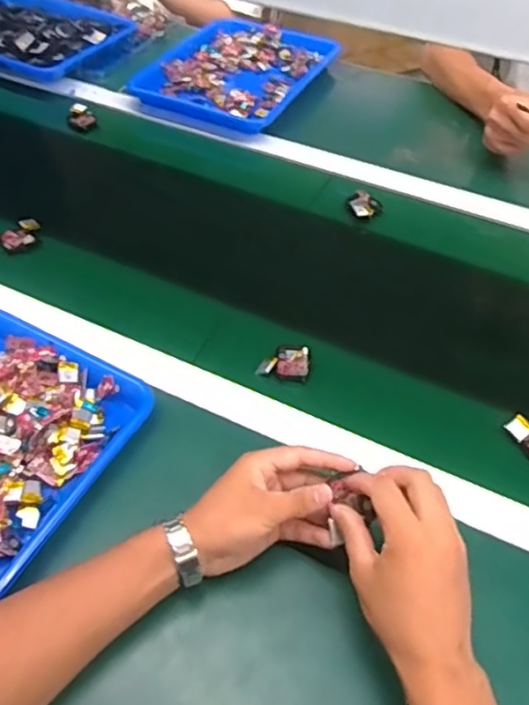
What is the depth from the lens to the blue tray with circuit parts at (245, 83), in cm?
103.5
